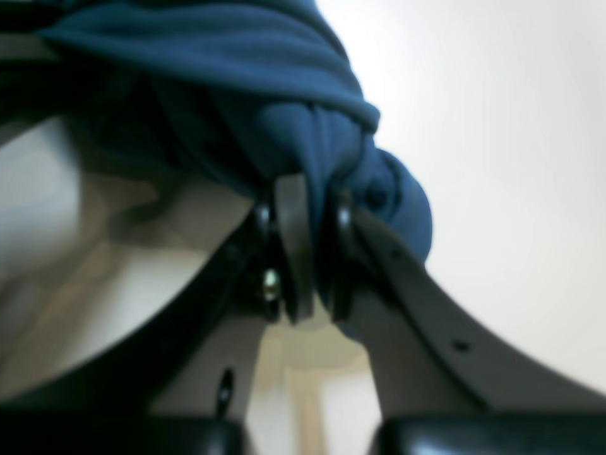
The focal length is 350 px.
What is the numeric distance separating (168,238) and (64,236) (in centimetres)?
4.4

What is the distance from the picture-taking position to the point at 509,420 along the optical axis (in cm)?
3.7

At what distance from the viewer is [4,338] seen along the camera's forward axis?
15.1 centimetres

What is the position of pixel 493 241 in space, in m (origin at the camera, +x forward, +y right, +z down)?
(0.169, 0.095, 0.007)

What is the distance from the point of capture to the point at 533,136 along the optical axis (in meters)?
0.173

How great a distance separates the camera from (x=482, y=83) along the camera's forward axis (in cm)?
17.3

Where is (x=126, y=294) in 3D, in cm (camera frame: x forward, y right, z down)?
(15.6, -7.8, 3.0)

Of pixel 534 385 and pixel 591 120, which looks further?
pixel 591 120

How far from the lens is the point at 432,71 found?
0.171 m

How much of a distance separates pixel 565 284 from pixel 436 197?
0.080 m

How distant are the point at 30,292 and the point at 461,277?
0.196 meters

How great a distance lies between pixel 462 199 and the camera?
0.169m

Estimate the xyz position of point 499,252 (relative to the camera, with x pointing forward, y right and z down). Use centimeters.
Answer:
(16.9, 9.8, 1.2)

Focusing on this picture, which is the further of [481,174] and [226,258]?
[481,174]

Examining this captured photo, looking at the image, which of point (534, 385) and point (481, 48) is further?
point (481, 48)

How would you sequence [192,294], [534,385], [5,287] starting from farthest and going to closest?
[5,287] → [192,294] → [534,385]

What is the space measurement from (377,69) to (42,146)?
0.157 m

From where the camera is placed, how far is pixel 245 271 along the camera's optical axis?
81 millimetres

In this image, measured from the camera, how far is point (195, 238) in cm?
15.9

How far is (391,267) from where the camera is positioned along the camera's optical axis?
77 millimetres

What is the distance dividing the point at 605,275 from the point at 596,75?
106mm

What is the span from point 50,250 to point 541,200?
234 millimetres

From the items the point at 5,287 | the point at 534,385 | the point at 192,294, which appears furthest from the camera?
the point at 5,287
